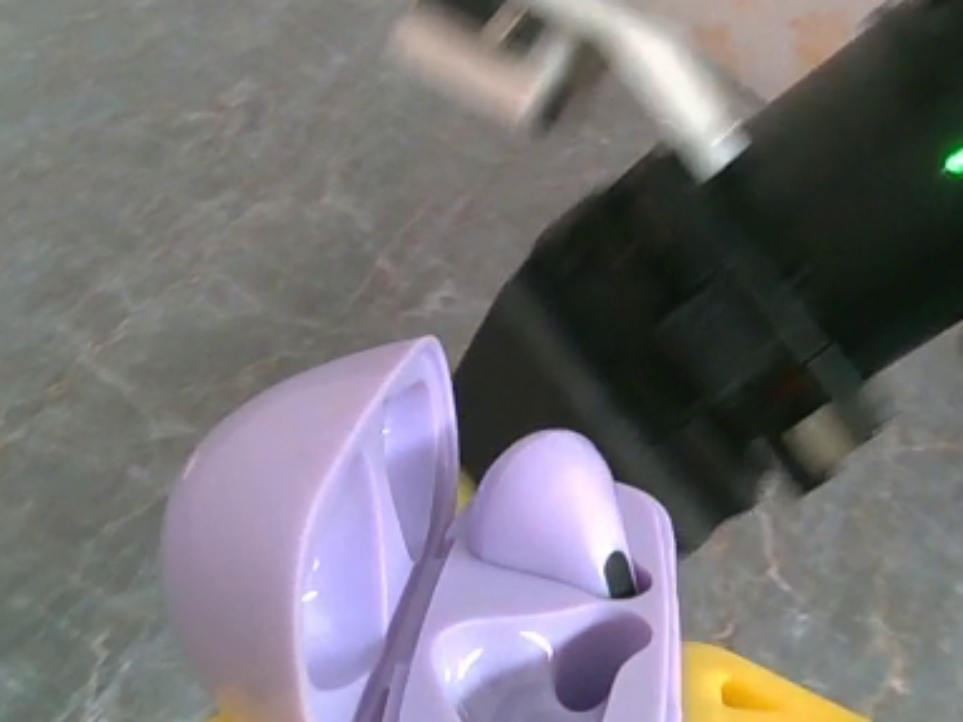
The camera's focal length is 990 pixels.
Question: What's the z-distance of the earbud from the camera? I need it in inches. A rough figure will do. Write numbers in words.
Answer: three inches

Question: What distance is the light purple plastic charging case from the camera at? I need it in inches. A rough figure will do. Write numbers in words.
Answer: three inches

